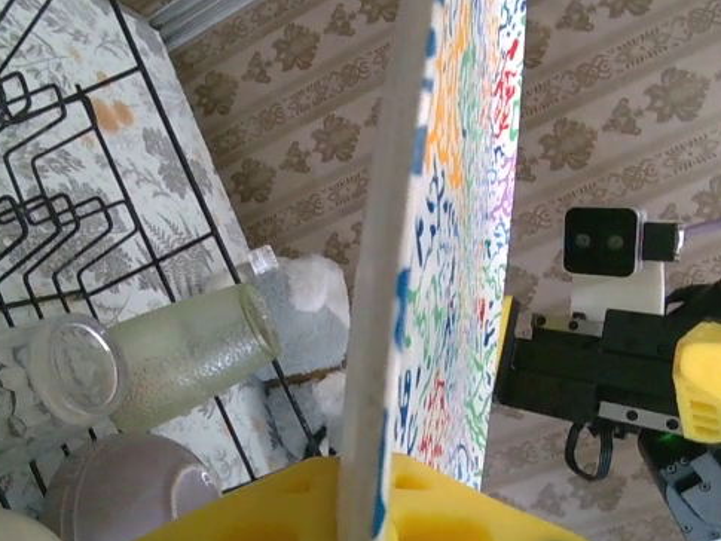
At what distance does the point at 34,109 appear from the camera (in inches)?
18.99

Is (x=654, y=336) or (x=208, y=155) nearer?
(x=654, y=336)

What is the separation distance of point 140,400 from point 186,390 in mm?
30

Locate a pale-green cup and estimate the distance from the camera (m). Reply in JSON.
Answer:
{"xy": [185, 347], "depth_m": 0.371}

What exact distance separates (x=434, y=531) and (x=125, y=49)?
73.2 centimetres

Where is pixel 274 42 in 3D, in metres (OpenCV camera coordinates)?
(-0.122, -0.323, 0.815)

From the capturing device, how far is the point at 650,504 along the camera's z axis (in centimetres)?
74.6

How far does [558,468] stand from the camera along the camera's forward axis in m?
0.770

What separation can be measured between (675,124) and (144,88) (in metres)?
0.642

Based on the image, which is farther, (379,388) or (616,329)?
(616,329)

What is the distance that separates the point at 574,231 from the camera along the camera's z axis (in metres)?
0.347

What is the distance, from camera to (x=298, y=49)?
2.647ft

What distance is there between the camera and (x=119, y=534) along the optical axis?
11.70 inches

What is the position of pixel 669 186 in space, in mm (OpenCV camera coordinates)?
(377, -102, 715)

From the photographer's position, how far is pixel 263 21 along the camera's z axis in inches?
32.12

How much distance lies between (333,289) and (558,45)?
0.420 m

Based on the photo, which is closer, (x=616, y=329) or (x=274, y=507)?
(x=274, y=507)

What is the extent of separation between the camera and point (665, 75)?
70.7 cm

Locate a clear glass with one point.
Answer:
(66,372)
